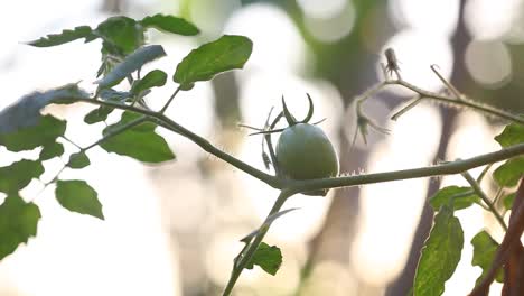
Euclidean the green tomato at pixel x=306, y=154–the curved stem at pixel x=195, y=139 (centimetres):
5.5
distance from camera to pixel x=94, y=207 (centimetres):
70.0
depth to the curved stem at pixel x=195, y=139 (centimetres):
63.9
the hairy stem at pixel x=485, y=199 observed depth (centimetres):
71.2
spatial distance the green leaf at pixel x=213, y=59 to pixel x=94, y=207 (centimetres):
9.6
lens-to-green tomato distance (centimetres):
65.9
true distance the hairy stem at pixel x=485, y=199 to pixel x=384, y=176 (centimetres):
10.1
